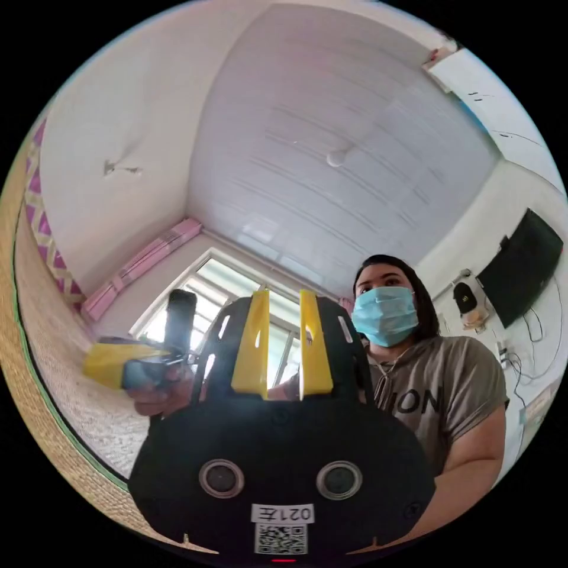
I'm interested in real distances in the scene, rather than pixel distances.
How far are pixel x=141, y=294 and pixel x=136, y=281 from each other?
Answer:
About 0.24 meters, straight-line.
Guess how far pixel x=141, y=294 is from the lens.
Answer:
Roughly 1.63 meters from the viewpoint.
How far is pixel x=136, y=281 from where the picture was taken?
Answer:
About 1.68 meters.
